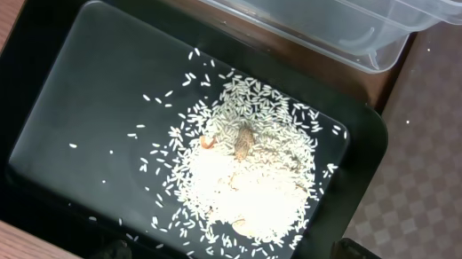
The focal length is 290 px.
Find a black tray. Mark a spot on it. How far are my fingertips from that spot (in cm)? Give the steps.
Where the fingertips would meet: pixel (226, 255), depth ≈ 9.5 cm
Black tray: pixel (15, 192), depth ≈ 23.3 cm
Ahead = object depth - fingertip depth = 23.3 - 9.5 = 13.8 cm
Right of the fingertips ≈ -17.4 cm
Down from the fingertips ≈ -0.1 cm
Distance = √(ahead² + right² + down²) = √(13.8² + (-17.4)² + (-0.1)²) = 22.2 cm
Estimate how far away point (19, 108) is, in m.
0.224
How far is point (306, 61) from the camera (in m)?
0.240
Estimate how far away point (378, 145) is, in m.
0.211
